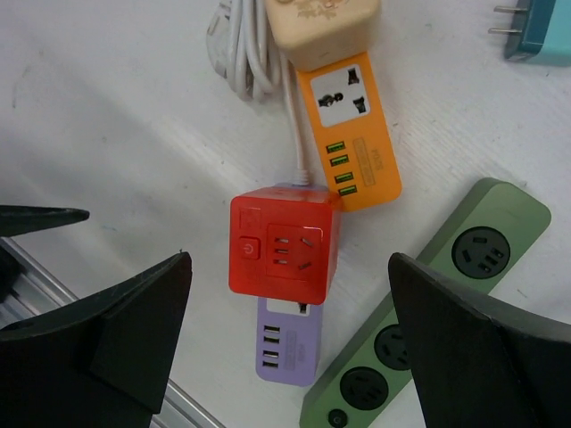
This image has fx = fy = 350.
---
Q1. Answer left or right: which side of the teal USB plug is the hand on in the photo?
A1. left

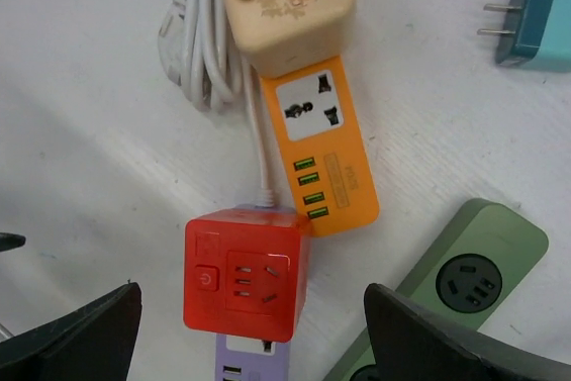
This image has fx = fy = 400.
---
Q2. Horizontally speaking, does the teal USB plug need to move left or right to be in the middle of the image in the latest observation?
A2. left

